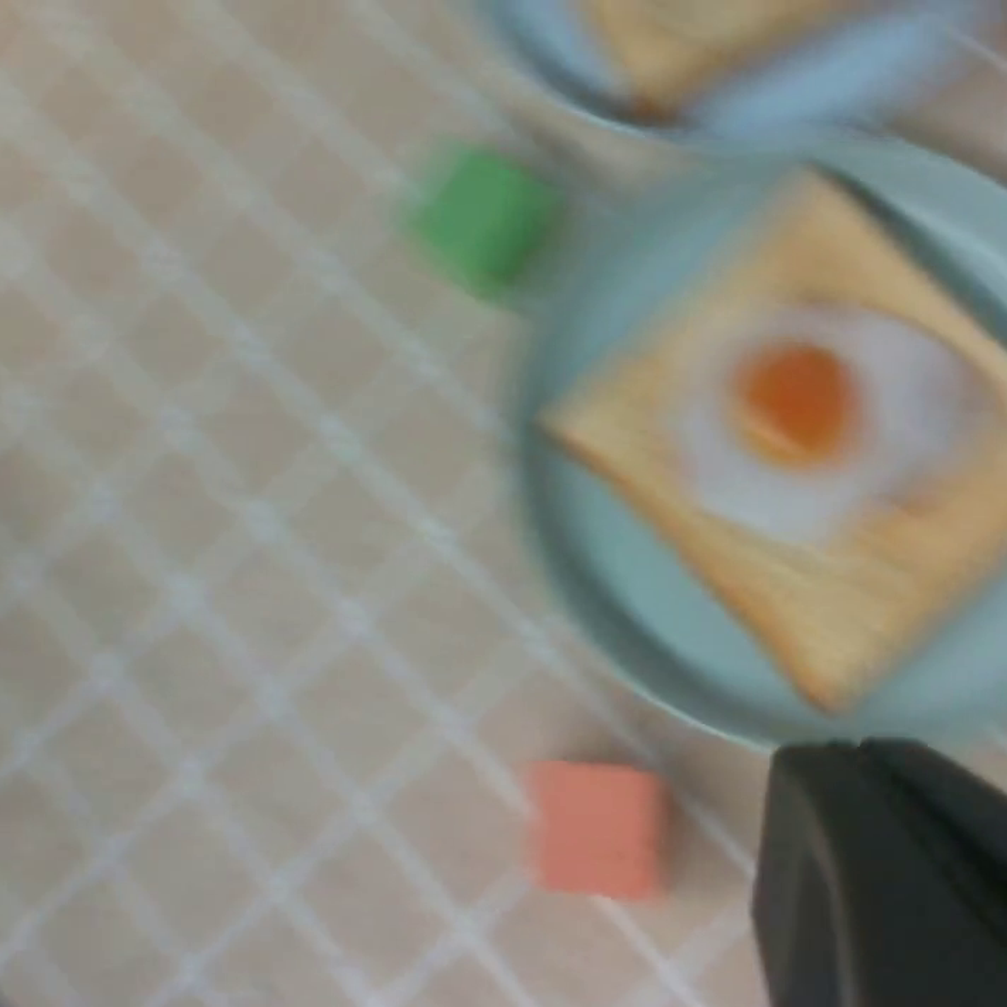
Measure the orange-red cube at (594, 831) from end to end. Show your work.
Actual span ≈ 3.6 cm
Edges: (590, 894), (600, 765)
Apparent span = √((600 - 590)² + (894 - 765)²) = 129 px
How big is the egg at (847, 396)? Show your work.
Actual span ≈ 8.3 cm
Edges: (691, 490), (940, 342)
Apparent span = √((940 - 691)² + (490 - 342)²) = 290 px
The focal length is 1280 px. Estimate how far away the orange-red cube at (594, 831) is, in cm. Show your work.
Depth = focal length × actual span / apparent span = 1280 × 3.6 / 129 = 35.7 cm
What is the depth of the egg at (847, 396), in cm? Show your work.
Depth = focal length × actual span / apparent span = 1280 × 8.3 / 290 = 36.6 cm
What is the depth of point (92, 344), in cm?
47.7
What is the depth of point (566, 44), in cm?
44.7
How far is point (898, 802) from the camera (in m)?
0.097
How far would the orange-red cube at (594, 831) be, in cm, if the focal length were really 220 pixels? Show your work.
Depth = focal length × actual span / apparent span = 220 × 3.6 / 129 = 6.1 cm
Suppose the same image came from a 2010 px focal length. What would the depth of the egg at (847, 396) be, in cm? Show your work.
Depth = focal length × actual span / apparent span = 2010 × 8.3 / 290 = 57.5 cm
